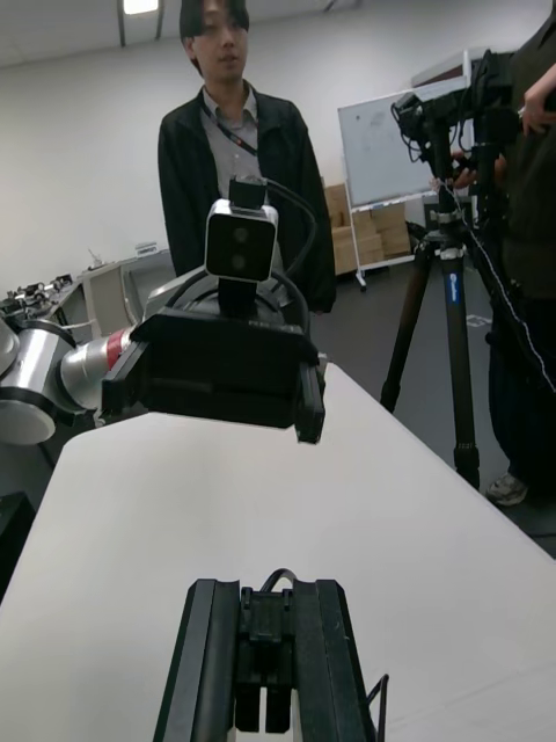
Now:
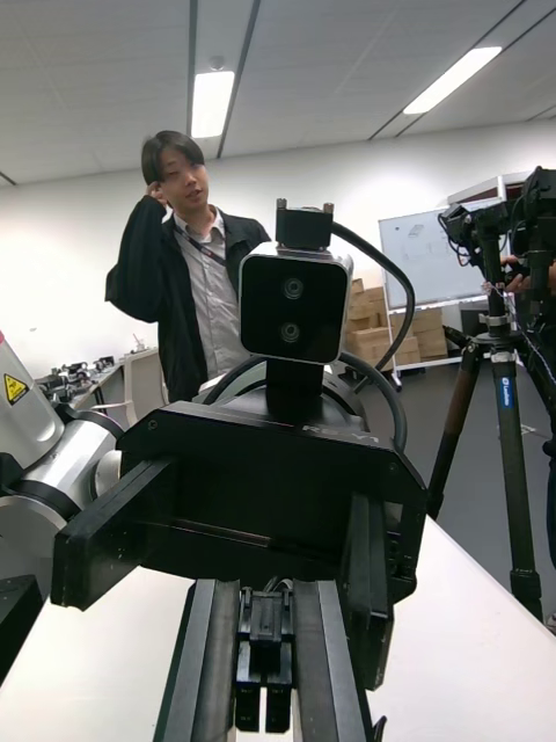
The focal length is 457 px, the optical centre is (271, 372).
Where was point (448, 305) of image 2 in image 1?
[411, 199]
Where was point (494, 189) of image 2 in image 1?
[459, 67]
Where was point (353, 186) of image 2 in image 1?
[310, 68]
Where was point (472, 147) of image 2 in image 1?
[437, 16]
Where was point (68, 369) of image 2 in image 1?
[25, 291]
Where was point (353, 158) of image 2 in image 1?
[309, 34]
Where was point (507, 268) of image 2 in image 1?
[455, 163]
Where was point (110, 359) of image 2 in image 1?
[68, 278]
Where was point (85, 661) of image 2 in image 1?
[83, 552]
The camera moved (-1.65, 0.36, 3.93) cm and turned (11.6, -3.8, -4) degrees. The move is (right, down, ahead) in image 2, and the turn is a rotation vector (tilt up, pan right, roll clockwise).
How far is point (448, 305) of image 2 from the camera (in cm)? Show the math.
Same point in image 1: (411, 199)
Lens distortion: small
Without the rotation = (411, 199) rotated by (-11.6, 3.8, 4) degrees = (445, 306)
Parallax in x = 445 − 448 = -3 px, too small to triangulate
Depth ≈ 466.8 cm
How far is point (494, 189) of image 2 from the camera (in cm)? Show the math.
Same point in image 1: (459, 67)
Lens distortion: small
Without the rotation = (459, 67) rotated by (-11.6, 3.8, 4) degrees = (491, 193)
Parallax in y = 193 − 189 = 4 px, too small to triangulate
Depth ≈ 503.2 cm
